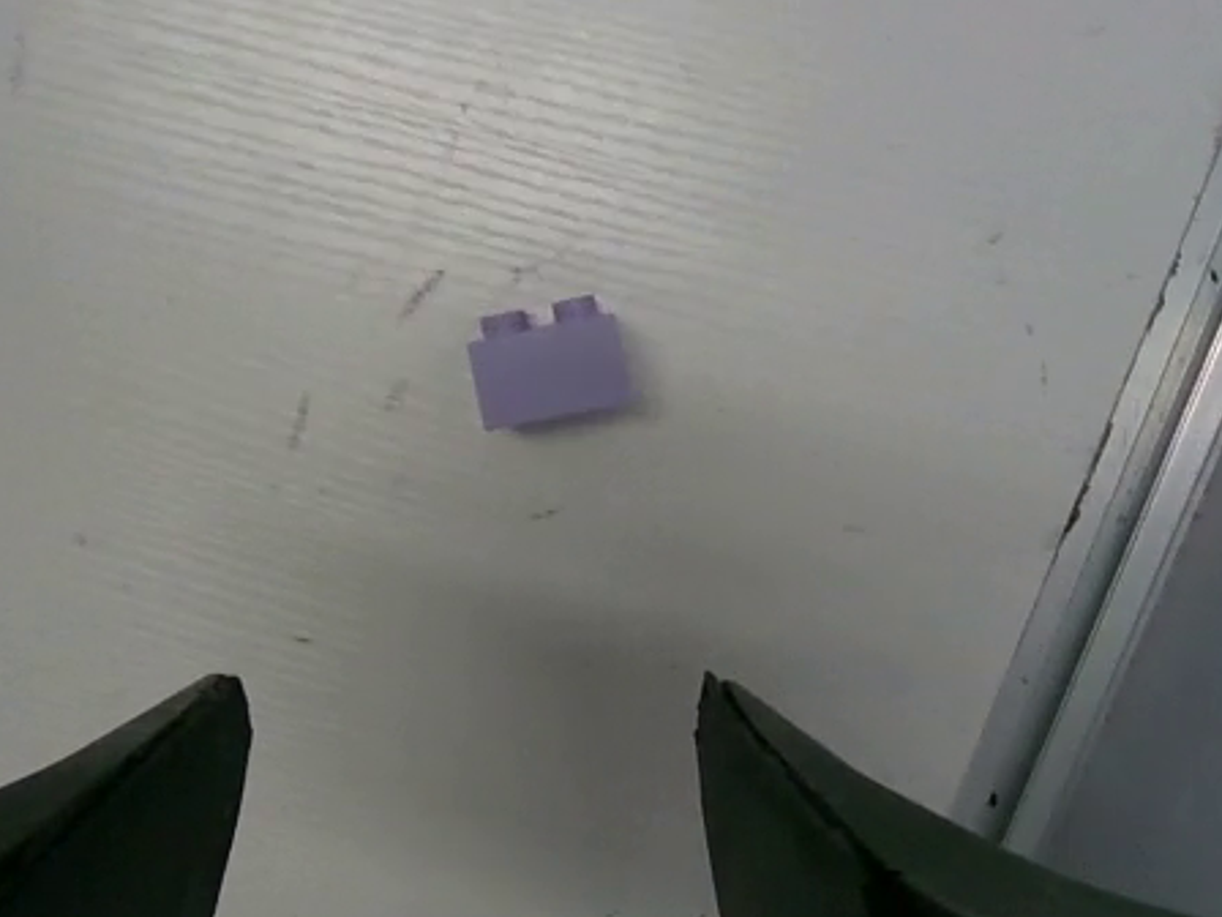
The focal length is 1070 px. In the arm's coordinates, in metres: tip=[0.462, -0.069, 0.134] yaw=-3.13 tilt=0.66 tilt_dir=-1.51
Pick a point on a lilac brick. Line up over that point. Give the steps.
Lilac brick: pixel (555, 372)
Going straight down, the gripper lands at: (512, 539)
Offset right in the image ≈ 0.010 m
Offset up in the image ≈ 0.042 m
Image right, in the arm's axes = (cos(yaw), sin(yaw)) = (cos(-3.13), sin(-3.13)) = (-1.000, -0.012)
Image up, in the arm's axes = (-sin(yaw), cos(yaw)) = (0.012, -1.000)
Move = offset right * image right + offset up * image up = 0.010 * (-1.000, -0.012) + 0.042 * (0.012, -1.000) = (-0.009, -0.042) m
New position = tip + move = (0.462, -0.069) + (-0.009, -0.042) = (0.453, -0.111) m
Length of the move = sqrt((-0.009)^2 + (-0.042)^2) = 0.043 m
Lined up before the move (within 0.02 m)? 0.043 >= 0.02, so no
